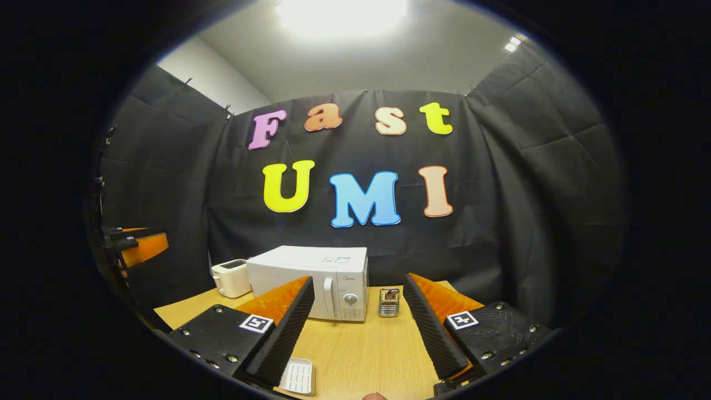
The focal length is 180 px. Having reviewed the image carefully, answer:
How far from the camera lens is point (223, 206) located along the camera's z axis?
915 mm

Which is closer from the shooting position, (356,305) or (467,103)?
(356,305)

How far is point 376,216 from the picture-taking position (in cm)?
88.7

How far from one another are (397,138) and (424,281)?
96.8 cm

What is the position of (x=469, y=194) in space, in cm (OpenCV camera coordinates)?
(60.5, -5.6, 83.4)

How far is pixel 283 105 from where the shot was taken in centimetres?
104.7

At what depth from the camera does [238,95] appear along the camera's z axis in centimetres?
158.4

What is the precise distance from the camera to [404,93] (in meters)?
0.995

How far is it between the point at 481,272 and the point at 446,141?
0.861m

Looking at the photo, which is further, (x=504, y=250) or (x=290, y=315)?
(x=504, y=250)

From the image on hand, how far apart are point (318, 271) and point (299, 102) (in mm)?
1227

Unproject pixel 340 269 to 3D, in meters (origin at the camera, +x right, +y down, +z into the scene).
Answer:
(-0.051, 0.216, 0.487)

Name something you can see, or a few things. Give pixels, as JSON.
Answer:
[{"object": "small white tray", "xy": [298, 376]}]

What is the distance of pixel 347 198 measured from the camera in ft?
2.987

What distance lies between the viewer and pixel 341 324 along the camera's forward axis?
461 mm

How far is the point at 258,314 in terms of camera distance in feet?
0.245

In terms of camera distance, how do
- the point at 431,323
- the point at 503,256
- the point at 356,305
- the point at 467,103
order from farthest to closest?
the point at 467,103 → the point at 503,256 → the point at 356,305 → the point at 431,323

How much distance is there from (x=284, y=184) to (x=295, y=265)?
0.592 m
